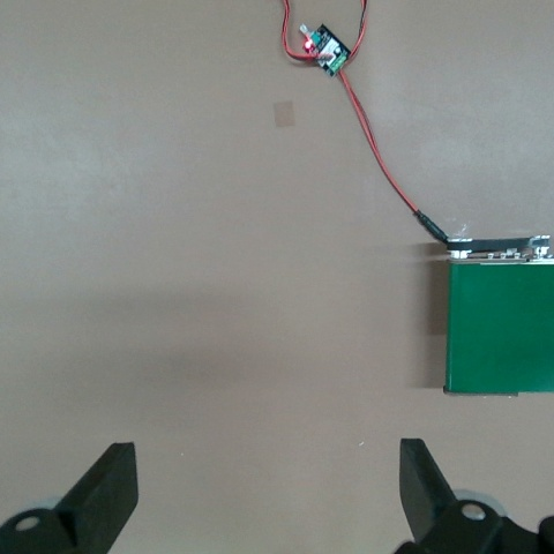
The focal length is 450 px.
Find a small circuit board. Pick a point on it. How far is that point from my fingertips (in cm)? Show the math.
Where the fingertips would meet: pixel (270, 451), depth ≈ 16.4 cm
Small circuit board: pixel (332, 54), depth ≈ 51.6 cm
Forward = object depth - fingertip depth = 51.6 - 16.4 = 35.2 cm
Right of the fingertips ≈ 5.0 cm
Down from the fingertips ≈ -32.6 cm
Total distance = sqrt(forward^2 + right^2 + down^2) = sqrt(35.2^2 + 5.0^2 + (-32.6)^2) = 48.2 cm
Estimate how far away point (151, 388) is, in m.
0.607
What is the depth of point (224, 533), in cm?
63.7
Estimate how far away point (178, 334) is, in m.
0.592
